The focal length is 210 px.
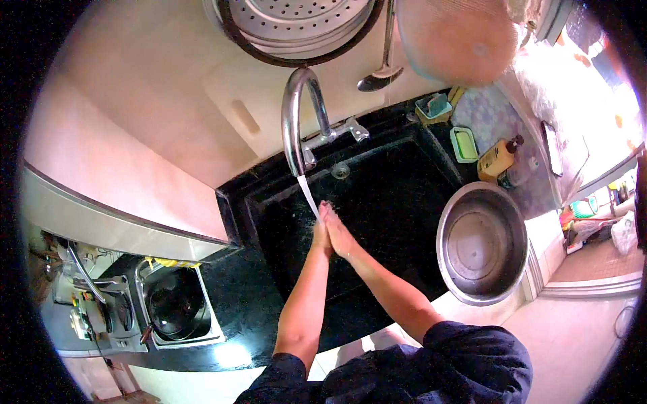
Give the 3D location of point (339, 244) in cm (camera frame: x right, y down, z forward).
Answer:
(0.9, 10.1, 48.7)

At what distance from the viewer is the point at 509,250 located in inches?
17.44

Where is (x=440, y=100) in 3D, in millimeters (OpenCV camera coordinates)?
(363, -351, 587)

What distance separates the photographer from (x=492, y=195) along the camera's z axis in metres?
0.487

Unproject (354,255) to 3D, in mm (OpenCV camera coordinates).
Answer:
(44, 128, 478)

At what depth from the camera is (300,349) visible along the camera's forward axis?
12.23 inches

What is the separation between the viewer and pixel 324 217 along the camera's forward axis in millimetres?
517

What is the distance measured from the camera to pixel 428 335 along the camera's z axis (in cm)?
26.9

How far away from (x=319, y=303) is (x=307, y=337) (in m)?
0.089

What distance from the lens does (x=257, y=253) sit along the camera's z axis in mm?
585

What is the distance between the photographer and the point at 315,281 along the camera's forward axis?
0.438 meters

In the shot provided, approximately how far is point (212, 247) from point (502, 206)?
84.3 cm

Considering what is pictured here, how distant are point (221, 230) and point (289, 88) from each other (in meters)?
0.418

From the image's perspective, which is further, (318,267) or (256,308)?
(256,308)

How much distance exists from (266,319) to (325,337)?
0.190 metres

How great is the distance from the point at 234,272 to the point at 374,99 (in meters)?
0.653

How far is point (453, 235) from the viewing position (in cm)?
52.3

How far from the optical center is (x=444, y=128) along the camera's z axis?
2.249 ft

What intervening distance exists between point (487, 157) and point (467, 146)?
84 millimetres
